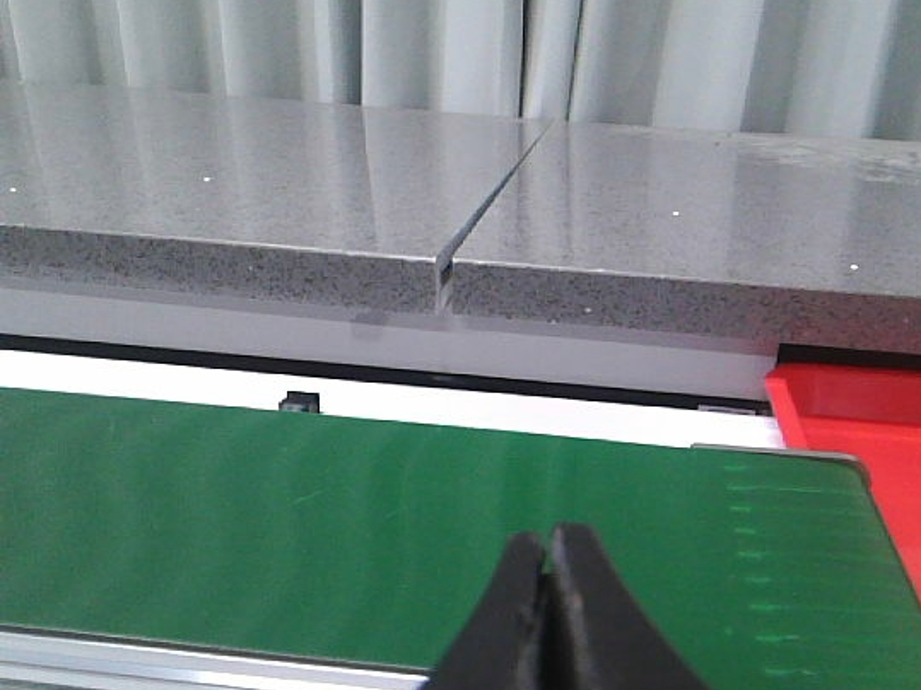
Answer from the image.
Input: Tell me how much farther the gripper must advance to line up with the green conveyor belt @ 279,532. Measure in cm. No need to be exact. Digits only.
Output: 18
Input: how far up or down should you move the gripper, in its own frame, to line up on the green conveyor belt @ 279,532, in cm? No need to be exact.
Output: 10 down
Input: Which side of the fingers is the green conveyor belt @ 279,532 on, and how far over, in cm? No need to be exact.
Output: 10 to the left
